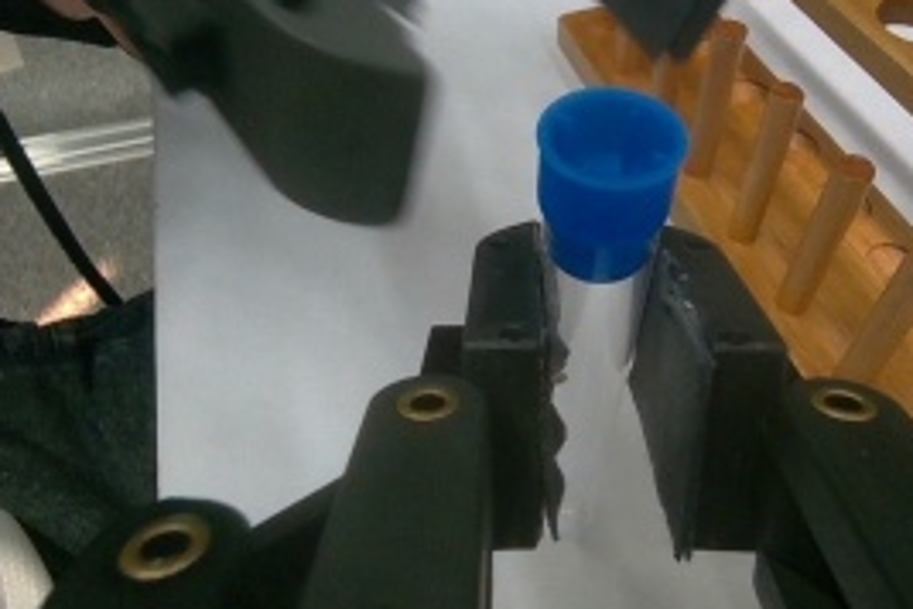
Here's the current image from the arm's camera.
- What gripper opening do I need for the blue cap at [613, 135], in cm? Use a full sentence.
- In reality, the blue cap at [613, 135] is 1.2cm wide.
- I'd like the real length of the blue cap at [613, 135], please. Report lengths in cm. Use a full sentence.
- The true length of the blue cap at [613, 135], not its pixel size, is 1.9cm.
